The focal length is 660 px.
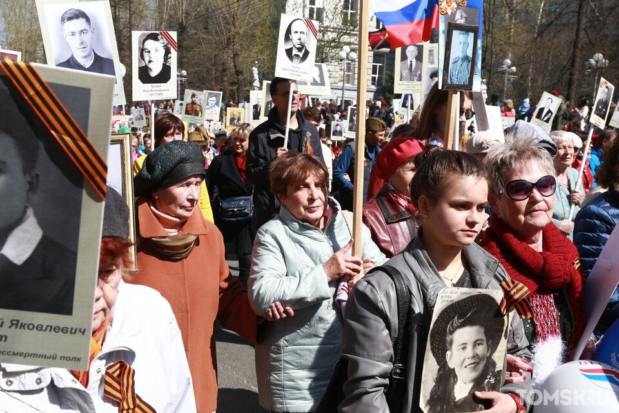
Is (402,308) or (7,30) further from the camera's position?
(7,30)

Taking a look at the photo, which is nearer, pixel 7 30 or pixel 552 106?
pixel 552 106

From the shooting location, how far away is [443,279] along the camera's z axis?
7.26 feet

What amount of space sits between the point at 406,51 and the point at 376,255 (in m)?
7.29

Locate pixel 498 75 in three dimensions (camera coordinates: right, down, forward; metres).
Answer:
(8.85, -6.14, 30.94)

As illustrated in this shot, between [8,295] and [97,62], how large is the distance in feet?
10.1

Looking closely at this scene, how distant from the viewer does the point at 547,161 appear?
9.09 feet

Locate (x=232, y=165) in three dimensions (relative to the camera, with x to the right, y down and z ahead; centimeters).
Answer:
(-79, -42, 679)

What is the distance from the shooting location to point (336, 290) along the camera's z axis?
9.86ft

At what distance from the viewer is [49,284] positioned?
1.36 metres

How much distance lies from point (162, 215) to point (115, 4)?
2589cm

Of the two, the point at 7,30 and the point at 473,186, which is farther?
the point at 7,30

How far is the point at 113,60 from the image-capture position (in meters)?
4.19

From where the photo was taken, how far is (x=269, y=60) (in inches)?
1437

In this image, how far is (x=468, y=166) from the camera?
88.0 inches

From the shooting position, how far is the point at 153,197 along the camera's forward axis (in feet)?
9.86

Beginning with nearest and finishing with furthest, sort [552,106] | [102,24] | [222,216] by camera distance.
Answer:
[102,24] → [222,216] → [552,106]

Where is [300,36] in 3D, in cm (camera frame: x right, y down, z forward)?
(-9, -171, 664)

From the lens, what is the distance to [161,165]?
294 centimetres

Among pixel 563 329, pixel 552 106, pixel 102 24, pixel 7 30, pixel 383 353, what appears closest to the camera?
pixel 383 353

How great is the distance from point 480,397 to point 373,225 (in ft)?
4.98

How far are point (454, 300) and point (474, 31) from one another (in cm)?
227

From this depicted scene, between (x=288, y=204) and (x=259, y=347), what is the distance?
682 mm
